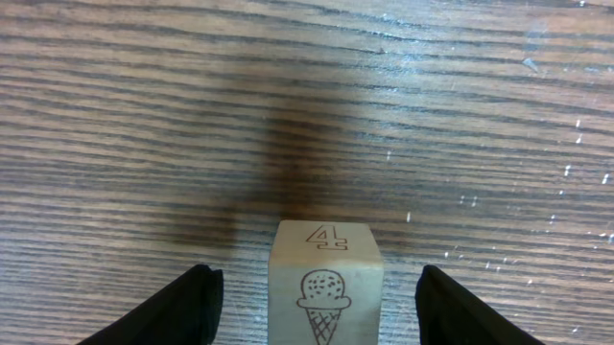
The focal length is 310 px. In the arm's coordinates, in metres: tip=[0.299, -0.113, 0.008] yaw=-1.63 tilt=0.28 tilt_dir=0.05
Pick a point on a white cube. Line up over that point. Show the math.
White cube: at (324, 260)
Where the gripper would land: (305, 283)
Gap right in the picture ≈ 0.006 m
Gap up in the picture ≈ 0.013 m
Picture right, in the arm's axes = (cos(yaw), sin(yaw)) = (cos(-1.63), sin(-1.63)) = (-0.059, -0.998)
Picture up, in the arm's axes = (-sin(yaw), cos(yaw)) = (0.998, -0.059)
Move = gap right × picture right + gap up × picture up = 0.006 × (-0.059, -0.998) + 0.013 × (0.998, -0.059) = (0.013, -0.007) m
New position = tip + move = (0.299, -0.113) + (0.013, -0.007) = (0.312, -0.120) m
Distance to move = √(0.013² + (-0.007)²) = 0.015 m
Lined up to begin with (within 0.02 m)? 0.015 < 0.02, so yes
